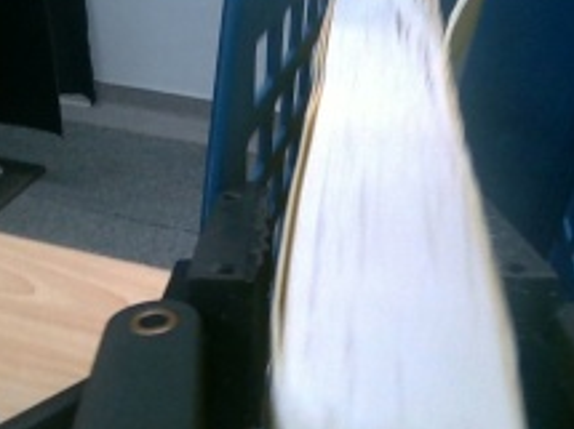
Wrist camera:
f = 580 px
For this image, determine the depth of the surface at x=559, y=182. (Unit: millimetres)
approx. 182 mm
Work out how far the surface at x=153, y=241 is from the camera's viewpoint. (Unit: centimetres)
approx. 136.0 cm
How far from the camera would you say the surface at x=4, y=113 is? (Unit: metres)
approx. 1.379 m
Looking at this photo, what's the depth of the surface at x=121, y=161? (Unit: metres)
approx. 1.643 m
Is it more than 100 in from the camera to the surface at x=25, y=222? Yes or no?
no
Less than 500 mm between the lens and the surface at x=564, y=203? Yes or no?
yes
